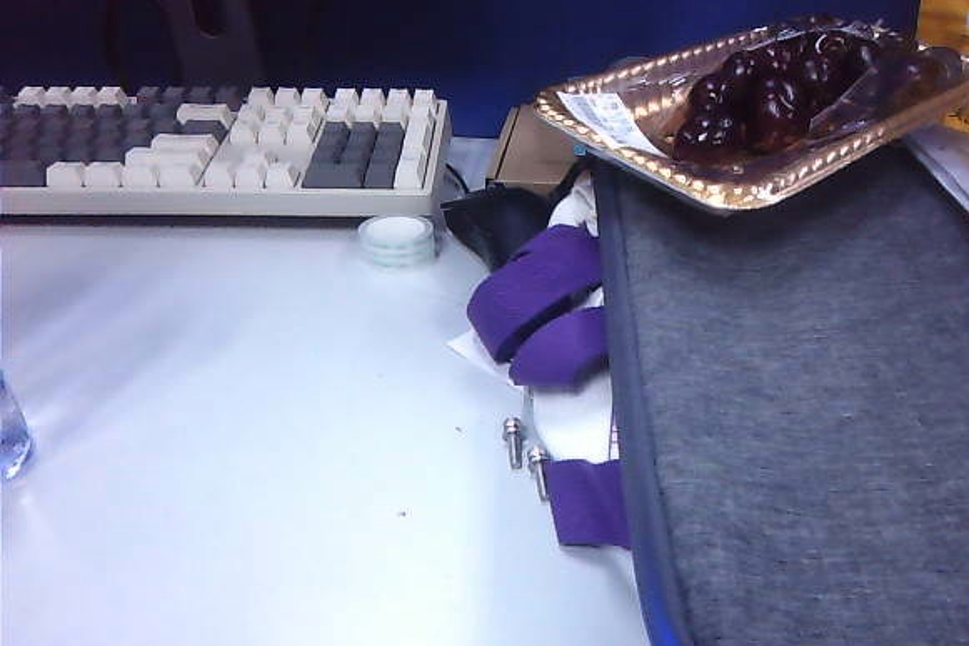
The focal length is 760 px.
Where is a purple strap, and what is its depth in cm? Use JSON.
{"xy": [584, 489], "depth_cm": 28.3}
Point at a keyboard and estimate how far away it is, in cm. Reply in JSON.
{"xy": [269, 152], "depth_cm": 51.5}
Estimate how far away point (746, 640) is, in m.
0.177
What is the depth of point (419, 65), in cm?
64.1
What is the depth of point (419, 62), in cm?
64.0
